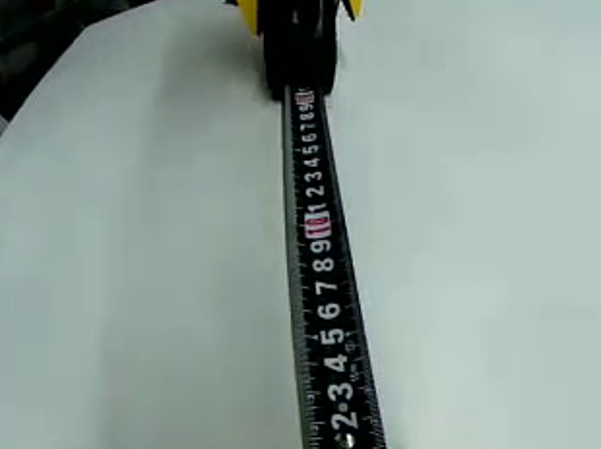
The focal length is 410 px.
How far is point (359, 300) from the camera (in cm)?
14.7
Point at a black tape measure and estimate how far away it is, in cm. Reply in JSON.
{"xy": [342, 426], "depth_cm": 11.8}
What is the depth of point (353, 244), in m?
0.176
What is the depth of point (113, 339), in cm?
15.2
